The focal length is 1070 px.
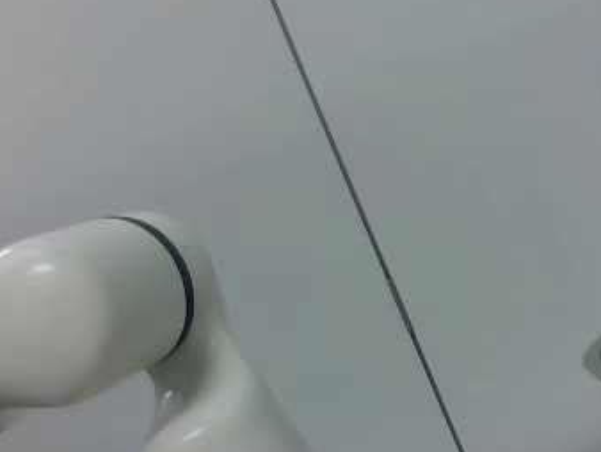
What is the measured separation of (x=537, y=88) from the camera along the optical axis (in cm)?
81.2

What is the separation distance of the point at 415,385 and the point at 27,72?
371 mm

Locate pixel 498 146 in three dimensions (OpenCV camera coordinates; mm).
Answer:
(151, -60, 817)

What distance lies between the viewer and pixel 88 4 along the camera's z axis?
30.96 inches

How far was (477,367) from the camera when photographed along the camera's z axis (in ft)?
2.761

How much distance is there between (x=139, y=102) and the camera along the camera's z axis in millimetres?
798

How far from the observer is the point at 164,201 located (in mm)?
810

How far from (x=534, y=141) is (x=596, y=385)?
20.4 cm

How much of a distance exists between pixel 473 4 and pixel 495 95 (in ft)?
0.224

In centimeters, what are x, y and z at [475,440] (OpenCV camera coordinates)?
(14.0, 17.2, 85.0)

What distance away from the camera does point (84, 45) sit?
79.0 centimetres

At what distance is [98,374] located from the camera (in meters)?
0.392

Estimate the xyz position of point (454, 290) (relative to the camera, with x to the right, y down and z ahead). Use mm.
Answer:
(120, 50, 832)

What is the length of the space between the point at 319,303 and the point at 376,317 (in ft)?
0.151

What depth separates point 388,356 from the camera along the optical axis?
2.745 ft

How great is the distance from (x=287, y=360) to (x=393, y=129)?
19.6 cm

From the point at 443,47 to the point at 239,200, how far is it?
19.0 centimetres

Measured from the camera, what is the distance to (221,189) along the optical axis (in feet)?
2.660
